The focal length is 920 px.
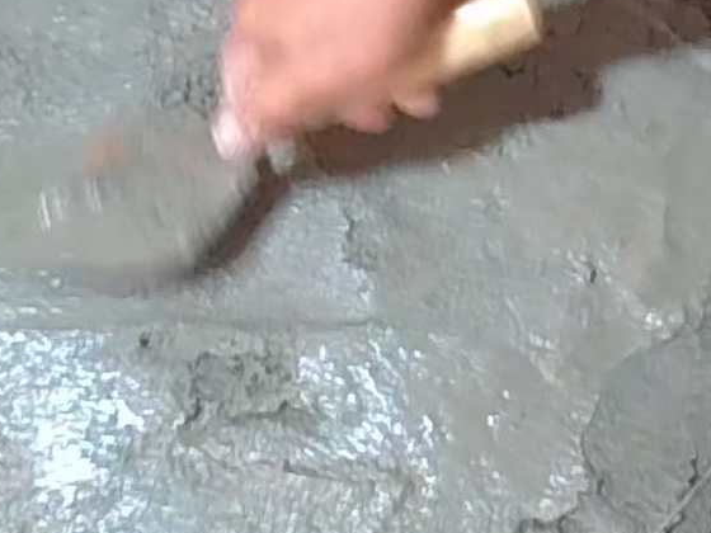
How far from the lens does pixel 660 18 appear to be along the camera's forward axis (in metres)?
0.450

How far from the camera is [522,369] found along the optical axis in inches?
15.99

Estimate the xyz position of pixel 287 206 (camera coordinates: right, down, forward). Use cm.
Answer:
(-3.2, -2.9, 43.8)

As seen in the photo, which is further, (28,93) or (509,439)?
(28,93)

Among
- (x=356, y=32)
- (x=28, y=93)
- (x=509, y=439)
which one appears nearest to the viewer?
(x=356, y=32)

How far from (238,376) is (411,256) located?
93 millimetres

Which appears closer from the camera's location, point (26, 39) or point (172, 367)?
point (172, 367)

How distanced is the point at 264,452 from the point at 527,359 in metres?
0.120

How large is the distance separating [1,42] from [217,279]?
0.560 feet

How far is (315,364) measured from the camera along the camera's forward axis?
41.6 centimetres

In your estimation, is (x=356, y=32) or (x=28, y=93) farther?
(x=28, y=93)

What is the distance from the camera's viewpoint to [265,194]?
440 millimetres

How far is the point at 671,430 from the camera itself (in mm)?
400

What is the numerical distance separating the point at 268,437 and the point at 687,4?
296 mm

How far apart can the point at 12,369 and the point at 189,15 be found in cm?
18.9

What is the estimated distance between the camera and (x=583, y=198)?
0.426 meters

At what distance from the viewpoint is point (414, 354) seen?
412 millimetres

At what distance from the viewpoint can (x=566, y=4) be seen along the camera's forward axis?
45.5 cm

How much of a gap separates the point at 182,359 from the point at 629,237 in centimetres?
20.9

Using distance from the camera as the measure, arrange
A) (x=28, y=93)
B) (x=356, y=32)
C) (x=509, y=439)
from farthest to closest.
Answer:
(x=28, y=93) > (x=509, y=439) > (x=356, y=32)

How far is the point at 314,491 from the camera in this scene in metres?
0.403

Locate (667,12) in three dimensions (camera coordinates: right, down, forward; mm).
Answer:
(161, -131, 451)

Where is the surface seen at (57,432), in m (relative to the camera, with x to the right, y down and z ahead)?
(-0.126, 0.069, 0.416)
